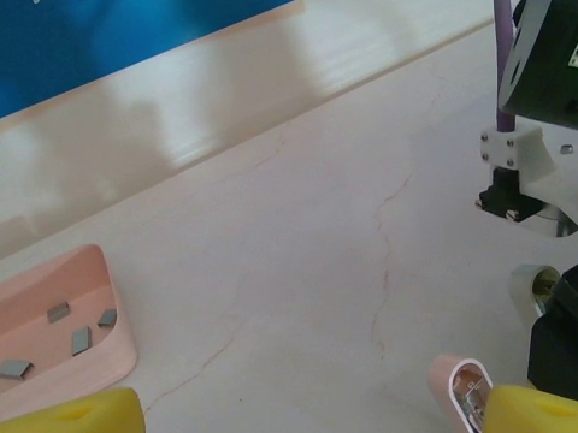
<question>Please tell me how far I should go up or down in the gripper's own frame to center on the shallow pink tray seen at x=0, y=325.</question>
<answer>down: 16.8 centimetres</answer>
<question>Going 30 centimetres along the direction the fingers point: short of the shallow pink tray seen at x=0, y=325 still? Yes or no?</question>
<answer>no</answer>
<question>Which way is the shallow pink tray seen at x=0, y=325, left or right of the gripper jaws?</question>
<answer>left</answer>
